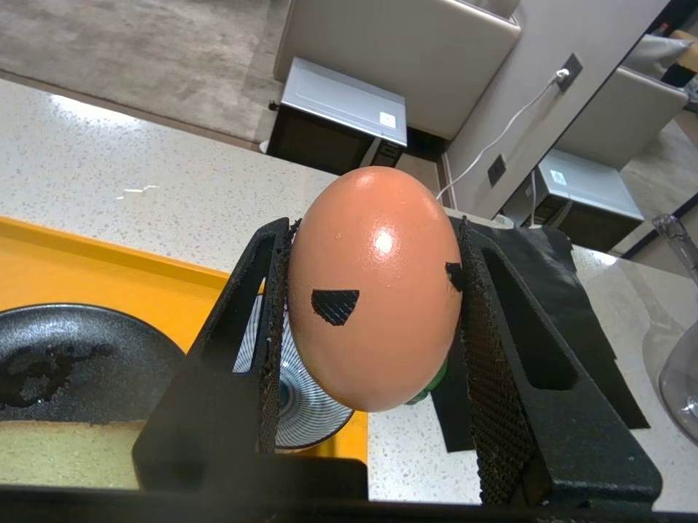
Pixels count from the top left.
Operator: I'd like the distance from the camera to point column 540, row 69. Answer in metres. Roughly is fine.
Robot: 1.58 m
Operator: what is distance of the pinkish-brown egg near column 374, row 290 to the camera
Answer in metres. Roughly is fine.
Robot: 0.10 m
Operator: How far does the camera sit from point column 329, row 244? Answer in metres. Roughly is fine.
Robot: 0.10 m
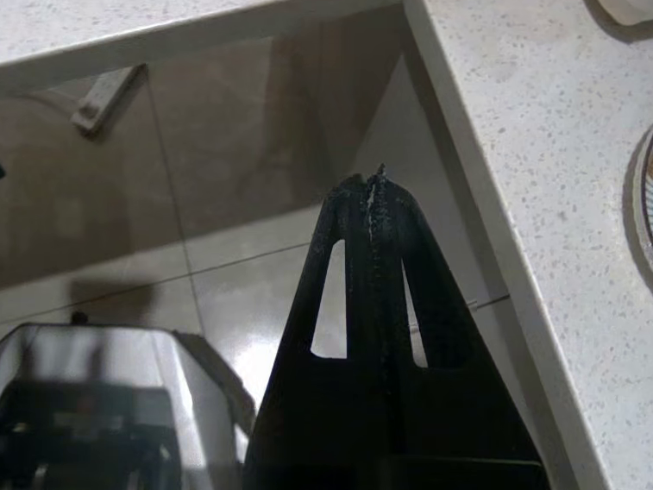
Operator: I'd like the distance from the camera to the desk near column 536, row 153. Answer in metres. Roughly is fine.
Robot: 0.36 m
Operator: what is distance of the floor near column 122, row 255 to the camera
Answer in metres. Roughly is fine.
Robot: 1.17 m
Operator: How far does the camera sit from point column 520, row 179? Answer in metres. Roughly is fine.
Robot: 0.35 m
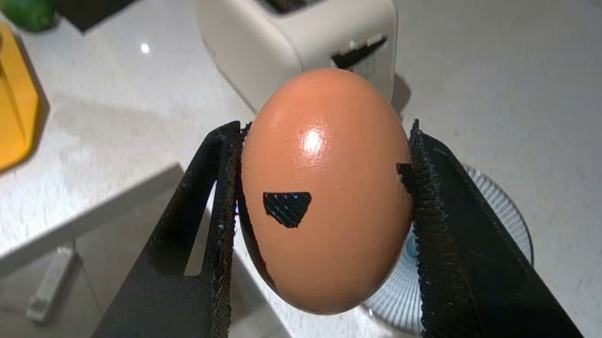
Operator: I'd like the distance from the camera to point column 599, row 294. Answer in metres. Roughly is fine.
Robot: 0.43 m
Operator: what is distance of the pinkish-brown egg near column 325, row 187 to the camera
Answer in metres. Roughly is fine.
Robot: 0.09 m
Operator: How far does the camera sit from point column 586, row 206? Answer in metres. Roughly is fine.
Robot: 0.48 m
